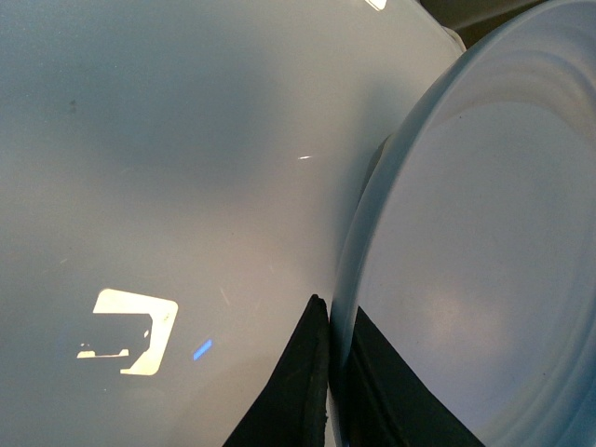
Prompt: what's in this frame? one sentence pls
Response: A black gripper is at the rim of a pale blue-white round dish, tilted up over a smooth grey surface with a few light marks on it.

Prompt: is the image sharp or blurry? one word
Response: Blurry

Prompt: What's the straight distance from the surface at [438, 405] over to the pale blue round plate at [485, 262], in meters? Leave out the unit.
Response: 0.092

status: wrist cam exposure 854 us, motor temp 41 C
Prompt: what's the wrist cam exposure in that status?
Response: The wrist cam exposure is 854 us.

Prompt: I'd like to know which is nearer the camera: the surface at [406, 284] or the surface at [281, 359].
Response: surface at [281, 359]

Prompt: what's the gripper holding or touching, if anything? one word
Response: Plate

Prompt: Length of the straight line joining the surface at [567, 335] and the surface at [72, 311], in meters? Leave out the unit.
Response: 0.349

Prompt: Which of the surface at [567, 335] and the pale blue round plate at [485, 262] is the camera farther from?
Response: surface at [567, 335]

